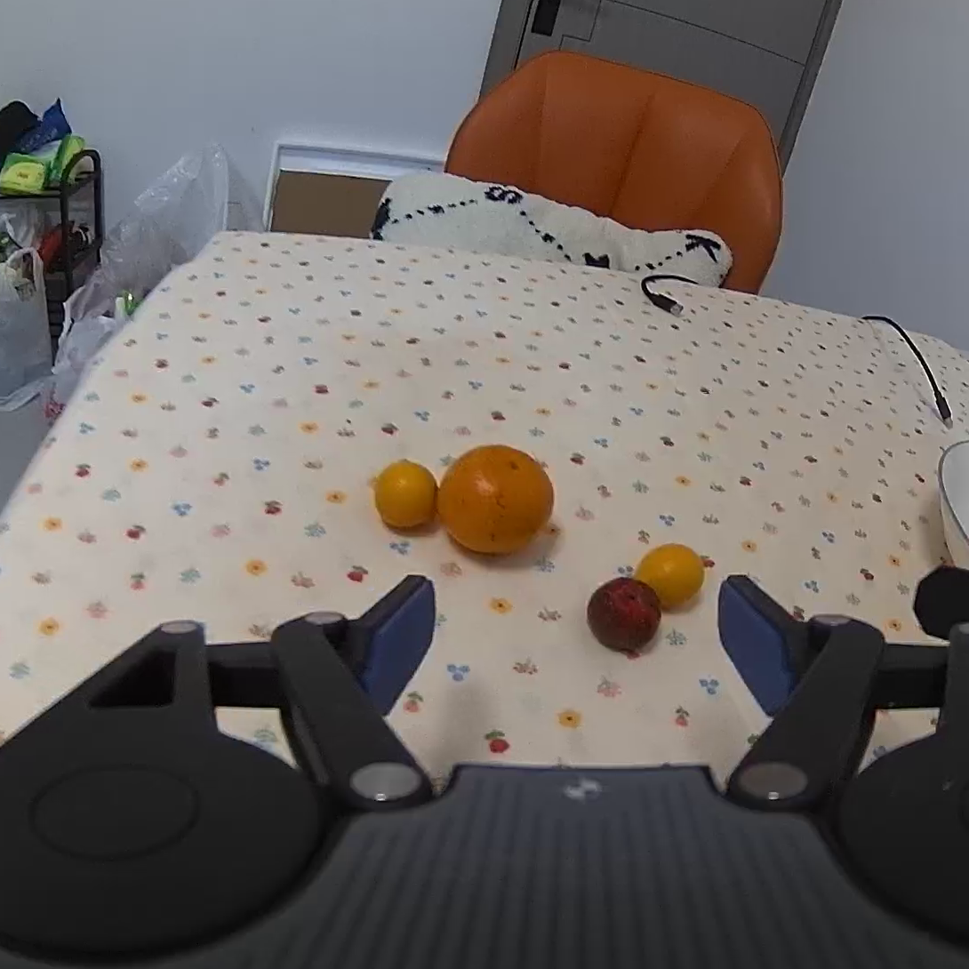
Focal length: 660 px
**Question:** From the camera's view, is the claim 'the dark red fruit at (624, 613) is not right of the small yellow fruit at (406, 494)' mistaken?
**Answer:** yes

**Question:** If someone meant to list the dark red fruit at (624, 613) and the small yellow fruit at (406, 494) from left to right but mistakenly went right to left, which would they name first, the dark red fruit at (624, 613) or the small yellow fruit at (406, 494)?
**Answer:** the dark red fruit

